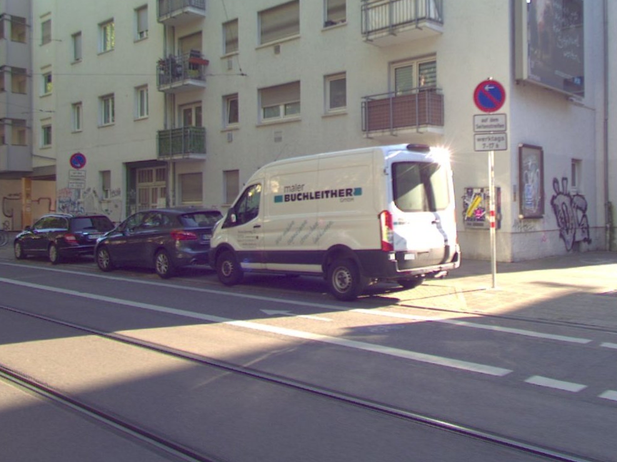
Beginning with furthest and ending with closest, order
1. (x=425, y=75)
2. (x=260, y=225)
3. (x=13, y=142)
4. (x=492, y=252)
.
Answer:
(x=13, y=142), (x=425, y=75), (x=492, y=252), (x=260, y=225)

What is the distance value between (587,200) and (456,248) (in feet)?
33.0

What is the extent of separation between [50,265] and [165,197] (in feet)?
23.2

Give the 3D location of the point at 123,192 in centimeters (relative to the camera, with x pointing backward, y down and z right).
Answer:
(-2848, -168, -824)

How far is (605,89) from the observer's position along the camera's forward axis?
18846 mm

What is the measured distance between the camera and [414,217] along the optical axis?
10045 millimetres

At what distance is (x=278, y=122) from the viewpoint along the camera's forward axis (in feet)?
70.2

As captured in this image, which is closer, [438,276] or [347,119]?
[438,276]

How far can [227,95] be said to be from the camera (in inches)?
907

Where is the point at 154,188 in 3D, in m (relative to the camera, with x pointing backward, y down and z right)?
(-27.61, -1.82, -6.66)

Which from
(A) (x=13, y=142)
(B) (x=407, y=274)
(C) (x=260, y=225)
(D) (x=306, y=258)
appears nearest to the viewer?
(B) (x=407, y=274)

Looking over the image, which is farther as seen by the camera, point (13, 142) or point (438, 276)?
point (13, 142)

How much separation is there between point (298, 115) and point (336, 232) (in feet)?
34.9

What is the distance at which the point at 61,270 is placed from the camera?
18170 millimetres

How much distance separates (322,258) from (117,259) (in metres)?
7.25

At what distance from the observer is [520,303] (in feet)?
32.0

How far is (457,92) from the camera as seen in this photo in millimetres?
16053

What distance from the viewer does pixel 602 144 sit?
19081 mm

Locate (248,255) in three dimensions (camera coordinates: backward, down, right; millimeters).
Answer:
(-12190, 454, -1144)

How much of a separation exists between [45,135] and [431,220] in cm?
3069

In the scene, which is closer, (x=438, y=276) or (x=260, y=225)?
(x=438, y=276)

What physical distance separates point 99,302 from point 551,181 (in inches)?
479

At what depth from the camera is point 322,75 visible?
1954 centimetres
